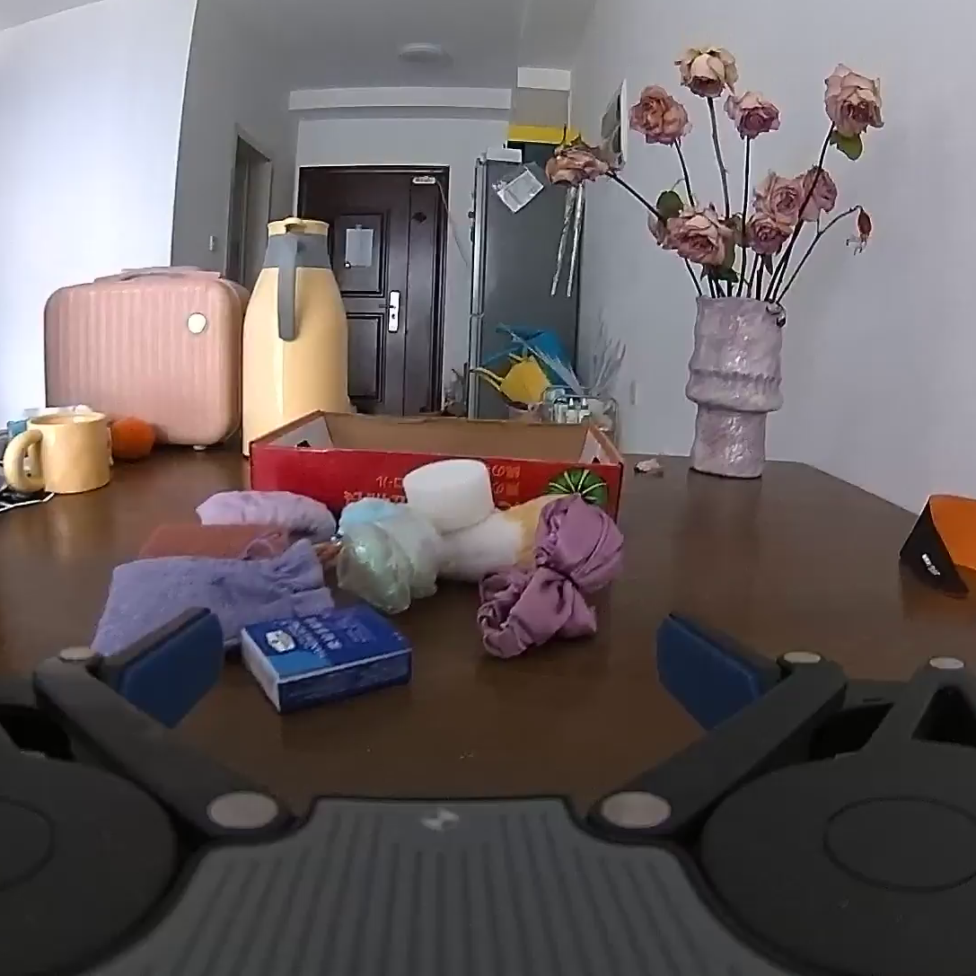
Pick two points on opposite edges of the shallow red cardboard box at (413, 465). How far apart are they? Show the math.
Actual size ≈ 32.5 cm
Endpoints: (250, 458), (621, 474)
Apparent size = √((621 - 250)² + (474 - 458)²) = 371 px
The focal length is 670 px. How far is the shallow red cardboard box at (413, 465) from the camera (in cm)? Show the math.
Distance from the camera = focal length · actual size / apparent size = 670 · 32.5 / 371 = 58.7 cm
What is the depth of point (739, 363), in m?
0.81
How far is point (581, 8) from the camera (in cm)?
279.8
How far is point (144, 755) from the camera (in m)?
0.07
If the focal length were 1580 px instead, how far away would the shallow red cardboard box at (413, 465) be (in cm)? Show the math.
Distance from the camera = focal length · actual size / apparent size = 1580 · 32.5 / 371 = 138.4 cm
